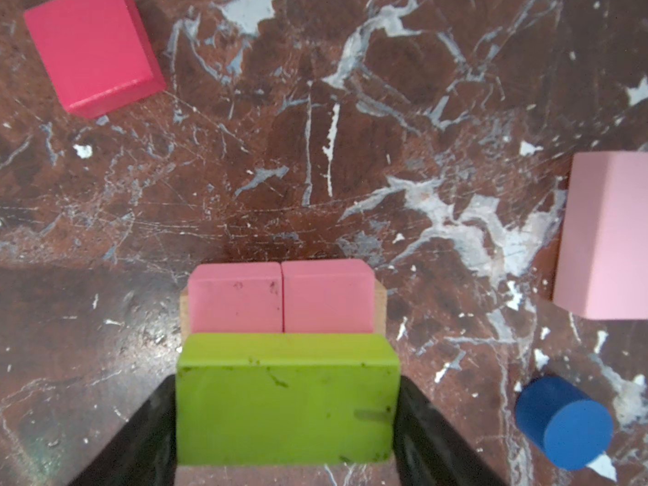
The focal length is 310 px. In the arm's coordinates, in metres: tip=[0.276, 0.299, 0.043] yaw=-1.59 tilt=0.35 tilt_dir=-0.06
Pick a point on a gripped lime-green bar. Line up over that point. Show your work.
Gripped lime-green bar: at (280, 399)
Going straight down, the gripper lands at: (279, 390)
Offset right in the image ≈ 0.000 m
Offset up in the image ≈ 0.006 m (measured parallel to the ground, though from here the point appears below the landing spot)
Image right, in the arm's axes = (cos(yaw), sin(yaw)) = (cos(-1.59), sin(-1.59)) = (-0.019, -1.000)
Image up, in the arm's axes = (-sin(yaw), cos(yaw)) = (1.000, -0.019)
Move = offset right × image right + offset up × image up = 0.000 × (-0.019, -1.000) + 0.006 × (1.000, -0.019) = (0.006, 0.000) m
New position = tip + move = (0.276, 0.299) + (0.006, 0.000) = (0.282, 0.299) m
Distance to move = √(0.006² + 0.000²) = 0.006 m
Already lined up (within 0.02 m)? 0.006 < 0.02, so yes
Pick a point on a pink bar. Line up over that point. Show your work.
Pink bar: at (622, 185)
Going straight down, the gripper lands at: (279, 390)
Offset right in the image ≈ 0.125 m
Offset up in the image ≈ 0.057 m
Image right, in the arm's axes = (cos(yaw), sin(yaw)) = (cos(-1.59), sin(-1.59)) = (-0.019, -1.000)
Image up, in the arm's axes = (-sin(yaw), cos(yaw)) = (1.000, -0.019)
Move = offset right × image right + offset up × image up = 0.125 × (-0.019, -1.000) + 0.057 × (1.000, -0.019) = (0.055, -0.126) m
New position = tip + move = (0.276, 0.299) + (0.055, -0.126) = (0.331, 0.173) m
Distance to move = √(0.055² + (-0.126)²) = 0.137 m
Already lined up (within 0.02 m)? 0.137 ≥ 0.02, so no
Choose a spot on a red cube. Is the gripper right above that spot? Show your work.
Red cube: at (85, 29)
Going straight down, the gripper lands at: (279, 390)
Offset right in the image ≈ -0.060 m
Offset up in the image ≈ 0.103 m
Image right, in the arm's axes = (cos(yaw), sin(yaw)) = (cos(-1.59), sin(-1.59)) = (-0.019, -1.000)
Image up, in the arm's axes = (-sin(yaw), cos(yaw)) = (1.000, -0.019)
Move = offset right × image right + offset up × image up = -0.060 × (-0.019, -1.000) + 0.103 × (1.000, -0.019) = (0.104, 0.058) m
New position = tip + move = (0.276, 0.299) + (0.104, 0.058) = (0.380, 0.357) m
Distance to move = √(0.104² + 0.058²) = 0.119 m
Lined up (within 0.02 m)? 0.119 ≥ 0.02, so no
